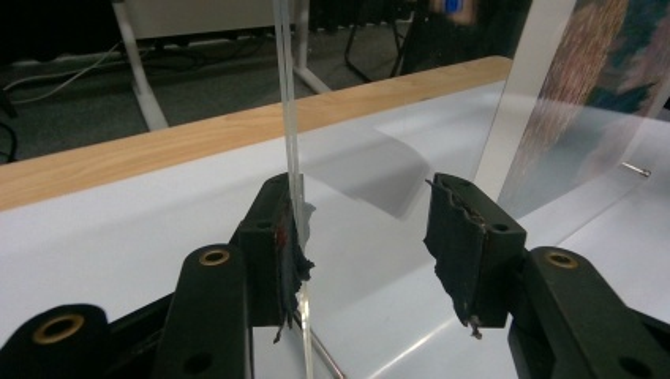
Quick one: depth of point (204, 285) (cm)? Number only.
6
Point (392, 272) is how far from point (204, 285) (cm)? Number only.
16
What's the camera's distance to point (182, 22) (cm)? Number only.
149
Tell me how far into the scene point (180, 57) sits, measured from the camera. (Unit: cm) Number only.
186
